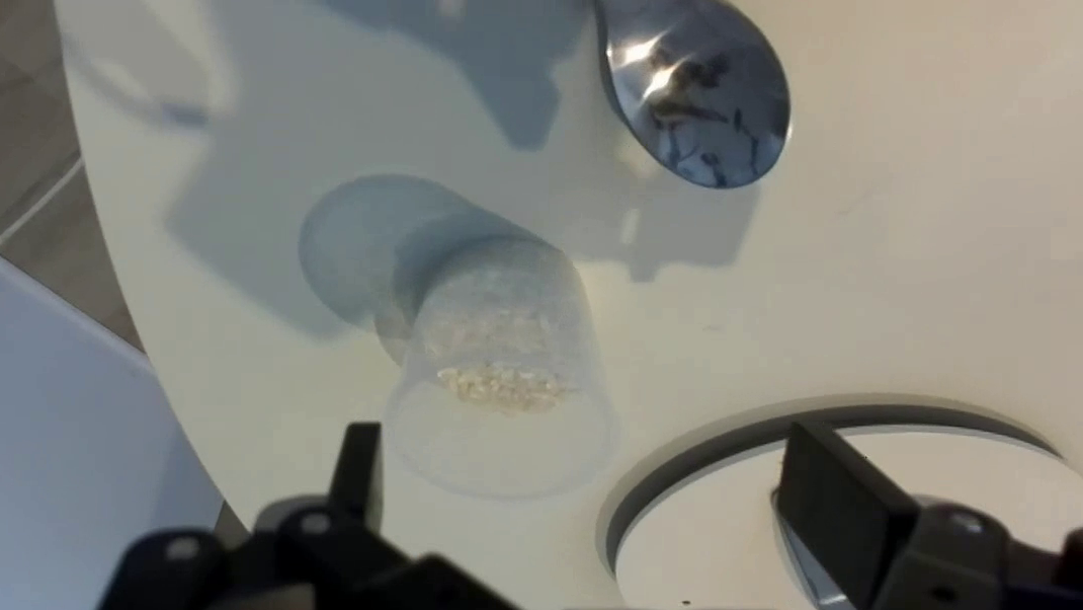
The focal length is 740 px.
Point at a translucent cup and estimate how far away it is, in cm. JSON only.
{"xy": [469, 442], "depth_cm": 23.3}
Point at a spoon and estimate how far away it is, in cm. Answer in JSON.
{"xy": [693, 74], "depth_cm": 19.4}
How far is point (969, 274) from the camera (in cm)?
24.4
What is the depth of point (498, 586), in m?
0.42
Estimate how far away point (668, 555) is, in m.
0.35
